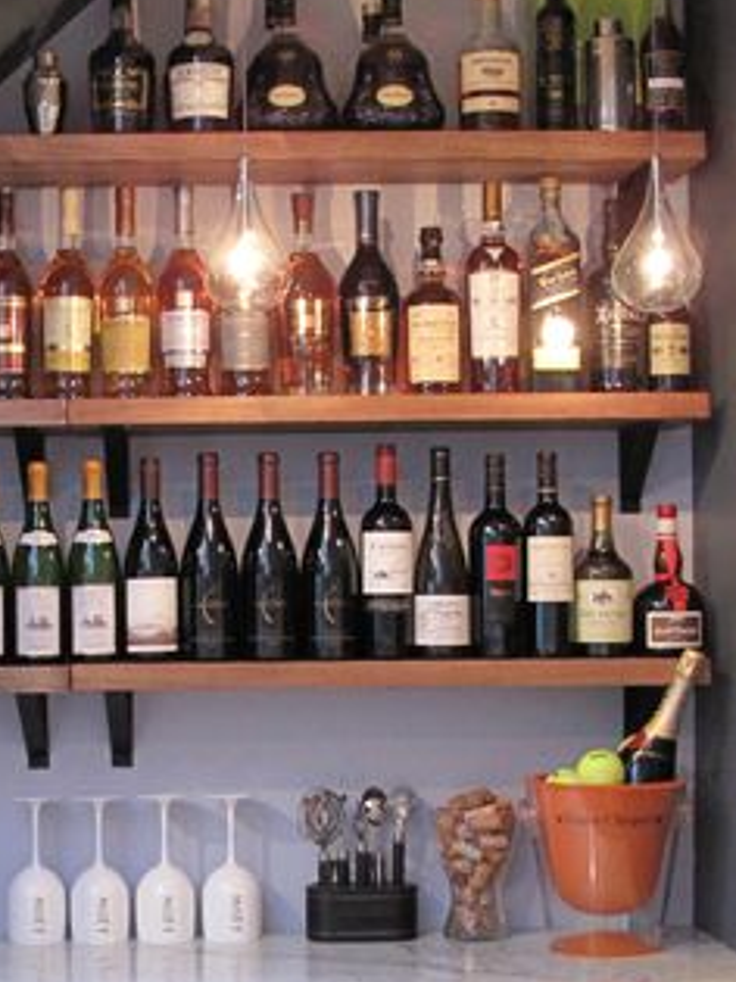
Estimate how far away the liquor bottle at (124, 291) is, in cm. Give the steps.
Endpoints: (127, 186), (126, 397)
Actual size ≈ 30.8 cm
Size in pixels = √((127 - 126)² + (397 - 186)²) = 211 px
Focal length ≈ 1800 px
Depth = focal length · actual size / size in pixels = 1800 · 30.8 / 211 = 262.7 cm
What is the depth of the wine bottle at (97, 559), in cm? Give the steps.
Endpoints: (93, 457), (93, 661)
Actual size ≈ 29.8 cm
Size in pixels = 661 - 457 = 204 px
Depth = focal length · actual size / size in pixels = 1800 · 29.8 / 204 = 262.9 cm
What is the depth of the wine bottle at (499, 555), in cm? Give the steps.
Endpoints: (494, 453), (498, 658)
Actual size ≈ 30.3 cm
Size in pixels = √((498 - 494)² + (658 - 453)²) = 205 px
Depth = focal length · actual size / size in pixels = 1800 · 30.3 / 205 = 266.0 cm
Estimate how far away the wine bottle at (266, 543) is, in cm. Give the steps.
Endpoints: (266, 449), (271, 662)
Actual size ≈ 31.8 cm
Size in pixels = √((271 - 266)² + (662 - 449)²) = 213 px
Depth = focal length · actual size / size in pixels = 1800 · 31.8 / 213 = 268.7 cm
